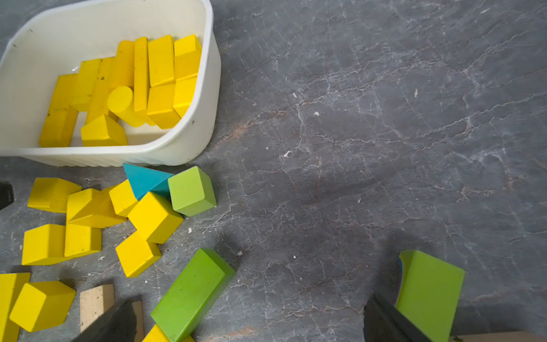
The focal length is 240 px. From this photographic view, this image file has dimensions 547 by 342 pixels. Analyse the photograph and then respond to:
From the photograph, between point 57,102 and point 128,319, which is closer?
point 128,319

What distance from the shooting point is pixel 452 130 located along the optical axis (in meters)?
0.222

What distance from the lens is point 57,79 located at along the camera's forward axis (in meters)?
0.280

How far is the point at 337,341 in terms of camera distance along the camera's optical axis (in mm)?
180

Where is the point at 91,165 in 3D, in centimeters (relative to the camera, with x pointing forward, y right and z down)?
(24.3, -20.0, -0.6)

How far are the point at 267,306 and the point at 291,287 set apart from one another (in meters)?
0.024

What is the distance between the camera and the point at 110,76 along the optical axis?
0.266m

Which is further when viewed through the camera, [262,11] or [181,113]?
[262,11]

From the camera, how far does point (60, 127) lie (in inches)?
10.07

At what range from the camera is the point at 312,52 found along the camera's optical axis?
10.45 inches

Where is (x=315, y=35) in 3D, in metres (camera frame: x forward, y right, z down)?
(0.272, 0.043, -0.136)

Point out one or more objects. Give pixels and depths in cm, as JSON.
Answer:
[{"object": "long green block", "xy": [193, 296], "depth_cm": 17.3}]

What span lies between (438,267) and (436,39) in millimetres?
200

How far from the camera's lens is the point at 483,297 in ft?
0.596

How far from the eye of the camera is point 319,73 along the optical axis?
256 mm

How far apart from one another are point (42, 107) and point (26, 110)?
19mm

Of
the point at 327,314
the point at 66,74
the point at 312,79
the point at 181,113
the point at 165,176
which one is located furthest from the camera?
the point at 66,74

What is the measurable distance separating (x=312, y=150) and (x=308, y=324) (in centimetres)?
13.6
